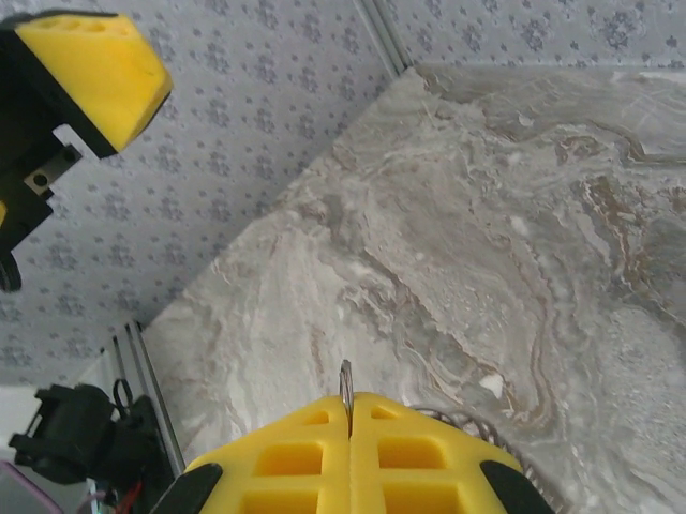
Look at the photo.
A string stretched from the surface at (519, 119) to the surface at (607, 32) would measure 14.2 cm.
The range from the camera to the surface at (519, 119) is 55.5 cm.
In camera coordinates, the surface at (533, 192) has a depth of 46.6 cm.
The depth of the surface at (668, 236) is 35.9 cm.
Along the camera's viewing axis, the surface at (207, 154) is 73.4 cm out.
From the lens, the surface at (607, 32) is about 51.9 cm away.
